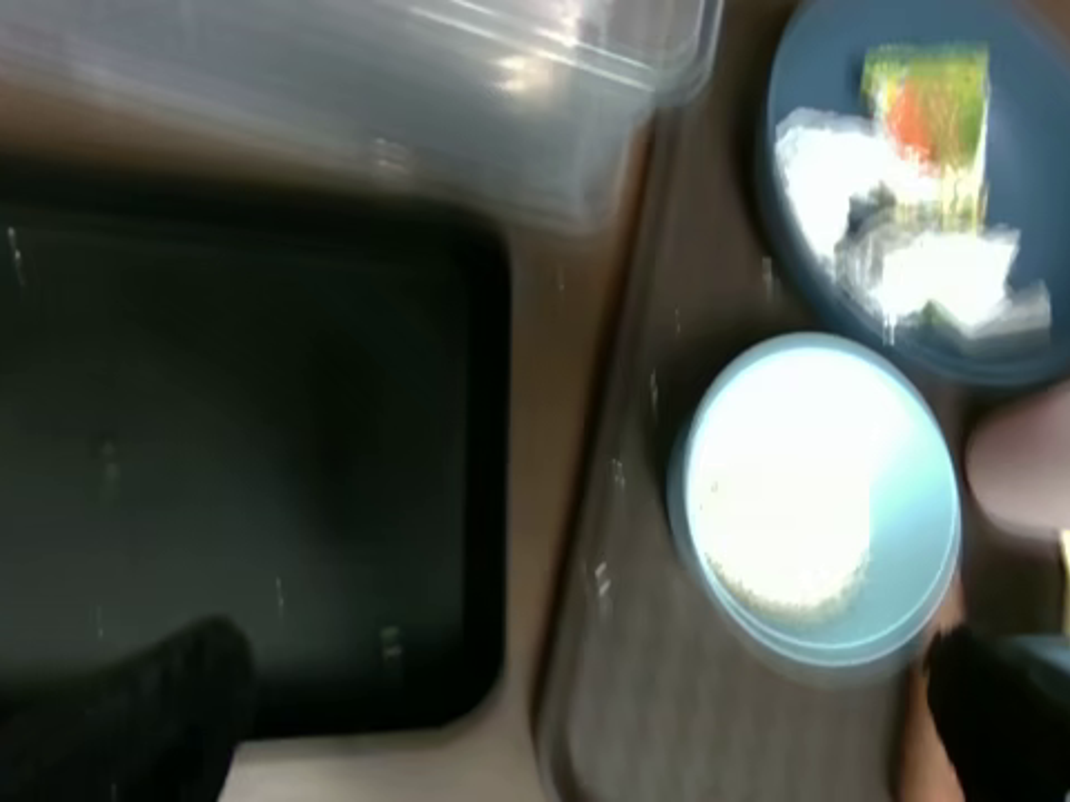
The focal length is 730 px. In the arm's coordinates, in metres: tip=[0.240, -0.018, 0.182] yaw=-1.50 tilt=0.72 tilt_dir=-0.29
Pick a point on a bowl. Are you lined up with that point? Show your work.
Bowl: at (819, 504)
Spot straight below the gripper: (435, 592)
Offset right in the picture ≈ 0.160 m
Offset up in the picture ≈ 0.037 m
Picture right, in the arm's axes = (cos(yaw), sin(yaw)) = (cos(-1.50), sin(-1.50)) = (0.071, -0.997)
Picture up, in the arm's axes = (-sin(yaw), cos(yaw)) = (0.997, 0.071)
Move = offset right * picture right + offset up * picture up = 0.160 * (0.071, -0.997) + 0.037 * (0.997, 0.071) = (0.048, -0.157) m
Target = tip + move = (0.240, -0.018) + (0.048, -0.157) = (0.288, -0.175) m
Length of the move = sqrt(0.048^2 + (-0.157)^2) = 0.164 m
Lined up (within 0.02 m)? 0.164 >= 0.02, so no
